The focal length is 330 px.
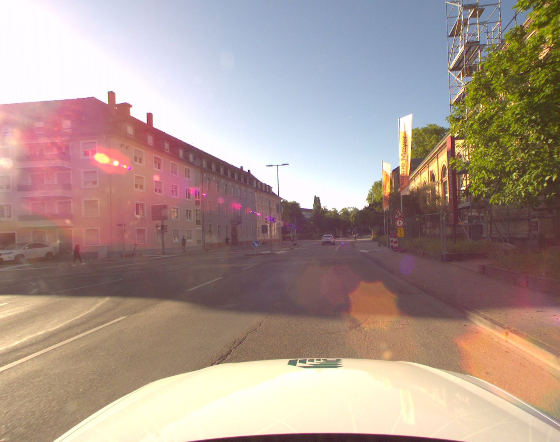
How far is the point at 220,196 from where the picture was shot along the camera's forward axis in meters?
53.5

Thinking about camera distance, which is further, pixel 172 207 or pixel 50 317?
pixel 172 207

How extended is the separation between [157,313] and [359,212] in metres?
47.5

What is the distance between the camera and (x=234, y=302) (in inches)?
298

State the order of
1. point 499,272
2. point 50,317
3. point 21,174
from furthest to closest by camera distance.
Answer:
point 21,174, point 499,272, point 50,317

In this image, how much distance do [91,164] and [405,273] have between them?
1215 inches

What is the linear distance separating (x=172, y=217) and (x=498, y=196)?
123ft

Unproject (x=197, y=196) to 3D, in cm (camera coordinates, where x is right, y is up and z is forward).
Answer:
(-1116, 322, 4666)

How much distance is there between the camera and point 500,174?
790 cm

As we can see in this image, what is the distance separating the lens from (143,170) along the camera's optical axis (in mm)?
35845

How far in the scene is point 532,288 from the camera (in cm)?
678

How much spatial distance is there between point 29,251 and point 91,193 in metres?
6.70

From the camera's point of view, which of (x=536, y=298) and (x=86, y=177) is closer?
(x=536, y=298)

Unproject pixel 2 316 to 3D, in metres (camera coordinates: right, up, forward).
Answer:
(-5.71, -1.98, 7.34)

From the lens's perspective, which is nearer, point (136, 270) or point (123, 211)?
point (136, 270)

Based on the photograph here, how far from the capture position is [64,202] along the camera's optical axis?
3267cm

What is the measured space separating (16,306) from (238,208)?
2030 inches

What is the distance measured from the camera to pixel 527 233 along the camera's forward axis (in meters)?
14.2

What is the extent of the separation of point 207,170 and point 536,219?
42.2m

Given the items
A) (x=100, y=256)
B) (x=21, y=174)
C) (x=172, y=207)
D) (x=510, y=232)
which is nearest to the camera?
(x=510, y=232)

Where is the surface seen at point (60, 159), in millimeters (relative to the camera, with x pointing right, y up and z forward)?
(-19477, 5397, 31818)

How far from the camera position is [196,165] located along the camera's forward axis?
1805 inches

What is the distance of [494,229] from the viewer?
1790 cm
